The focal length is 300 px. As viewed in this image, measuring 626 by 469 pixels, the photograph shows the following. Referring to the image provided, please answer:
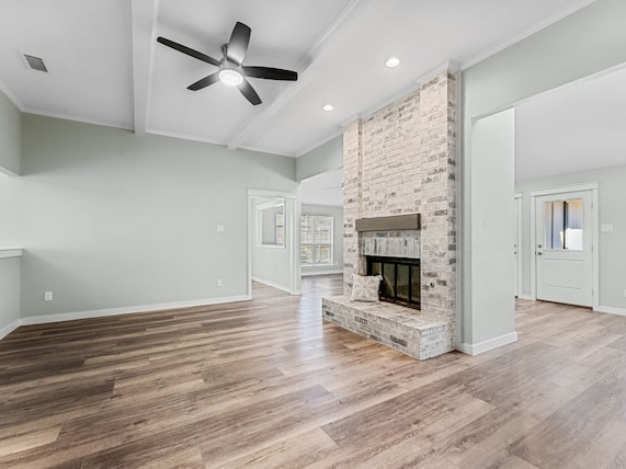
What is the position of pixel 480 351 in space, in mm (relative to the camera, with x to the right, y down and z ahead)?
(1669, 1164, 3050)

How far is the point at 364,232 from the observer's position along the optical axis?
14.0ft

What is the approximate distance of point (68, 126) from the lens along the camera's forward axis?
13.8ft

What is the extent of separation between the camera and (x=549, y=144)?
437 centimetres

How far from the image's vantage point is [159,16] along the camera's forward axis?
232 centimetres

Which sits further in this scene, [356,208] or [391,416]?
[356,208]

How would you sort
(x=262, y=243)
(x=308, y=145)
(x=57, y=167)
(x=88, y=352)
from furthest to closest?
(x=262, y=243) → (x=308, y=145) → (x=57, y=167) → (x=88, y=352)

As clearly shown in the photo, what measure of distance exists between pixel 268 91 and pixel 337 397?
10.6 ft

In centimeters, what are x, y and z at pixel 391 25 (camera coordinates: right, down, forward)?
(63, -168, 244)

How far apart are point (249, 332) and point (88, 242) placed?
280 cm

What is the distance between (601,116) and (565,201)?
265 cm

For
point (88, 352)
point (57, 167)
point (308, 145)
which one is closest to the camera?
point (88, 352)

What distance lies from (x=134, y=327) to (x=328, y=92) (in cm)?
384

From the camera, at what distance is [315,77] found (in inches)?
125

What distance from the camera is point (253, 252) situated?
8.68 meters

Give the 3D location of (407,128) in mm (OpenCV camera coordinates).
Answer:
(1099, -1241, 3554)

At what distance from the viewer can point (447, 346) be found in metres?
3.04

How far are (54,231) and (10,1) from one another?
2918mm

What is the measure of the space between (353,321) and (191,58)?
3312 mm

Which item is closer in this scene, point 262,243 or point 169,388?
point 169,388

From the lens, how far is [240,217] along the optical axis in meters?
5.51

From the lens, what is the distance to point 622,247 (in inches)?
198

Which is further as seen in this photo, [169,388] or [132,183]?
[132,183]
